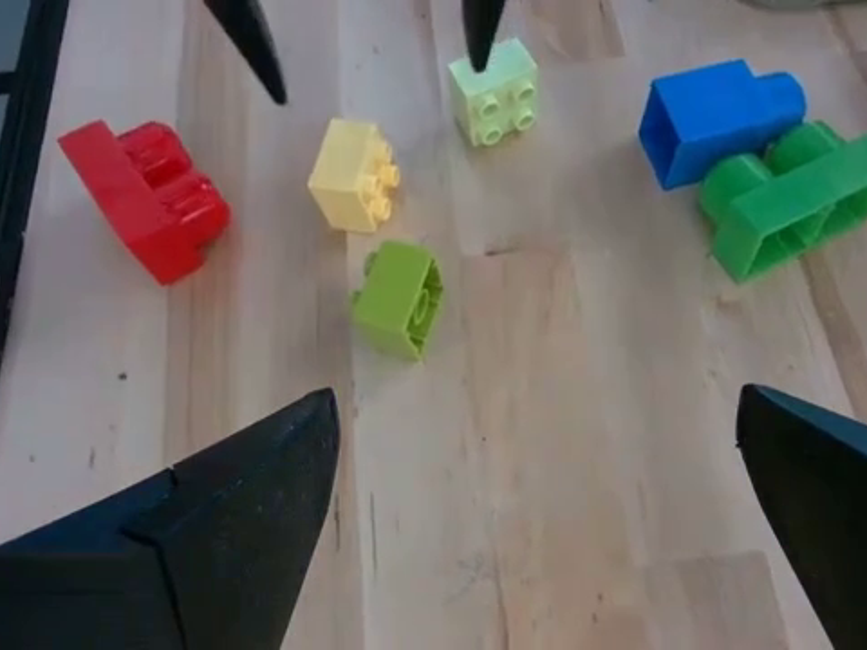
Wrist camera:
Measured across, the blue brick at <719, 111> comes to 0.036 m.
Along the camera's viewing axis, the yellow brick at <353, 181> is 0.217 m out.
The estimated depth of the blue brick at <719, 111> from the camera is 0.221 m.
